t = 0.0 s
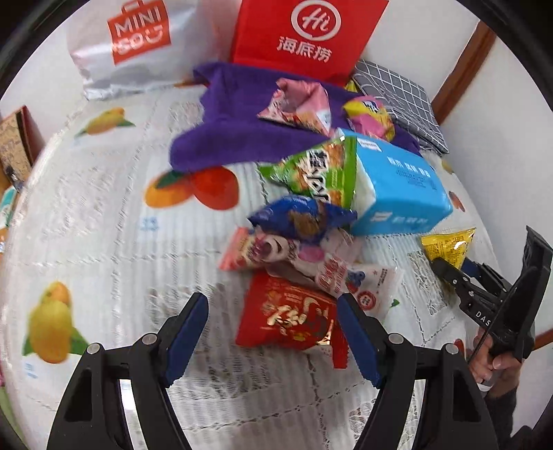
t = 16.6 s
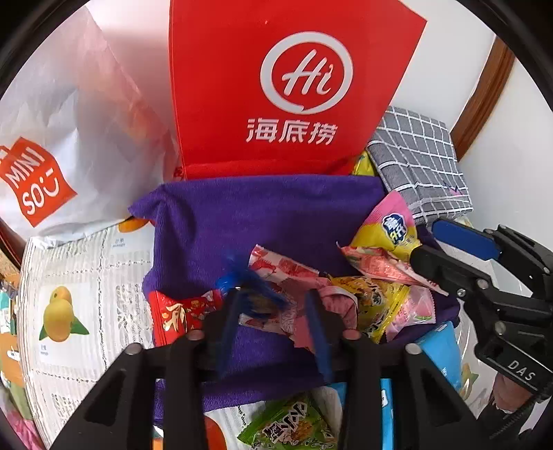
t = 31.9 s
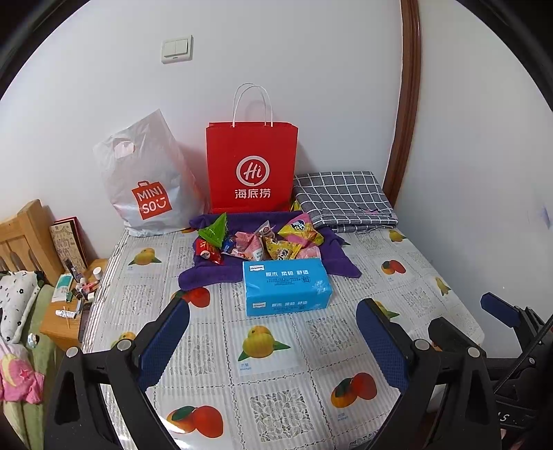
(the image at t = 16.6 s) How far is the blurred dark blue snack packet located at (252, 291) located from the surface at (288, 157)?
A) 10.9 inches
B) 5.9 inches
B) 5.9 inches

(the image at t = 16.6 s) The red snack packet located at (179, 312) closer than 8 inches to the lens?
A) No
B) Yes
B) Yes

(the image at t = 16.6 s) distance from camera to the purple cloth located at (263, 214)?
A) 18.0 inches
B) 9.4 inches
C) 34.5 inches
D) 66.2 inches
B) 9.4 inches

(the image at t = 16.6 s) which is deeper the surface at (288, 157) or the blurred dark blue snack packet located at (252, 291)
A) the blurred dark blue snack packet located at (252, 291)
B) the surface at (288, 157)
B) the surface at (288, 157)

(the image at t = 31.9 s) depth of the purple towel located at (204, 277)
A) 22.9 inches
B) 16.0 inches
B) 16.0 inches

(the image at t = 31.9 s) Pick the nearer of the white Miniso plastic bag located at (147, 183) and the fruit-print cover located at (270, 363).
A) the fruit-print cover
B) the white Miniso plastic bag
A) the fruit-print cover

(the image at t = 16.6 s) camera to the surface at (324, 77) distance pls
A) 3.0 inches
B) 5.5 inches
B) 5.5 inches

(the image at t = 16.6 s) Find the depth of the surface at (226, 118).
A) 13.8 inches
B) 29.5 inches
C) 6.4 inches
C) 6.4 inches

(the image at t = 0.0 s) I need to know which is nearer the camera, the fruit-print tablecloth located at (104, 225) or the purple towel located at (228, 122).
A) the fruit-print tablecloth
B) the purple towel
A) the fruit-print tablecloth

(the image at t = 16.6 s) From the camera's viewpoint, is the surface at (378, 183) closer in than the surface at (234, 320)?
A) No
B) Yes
A) No

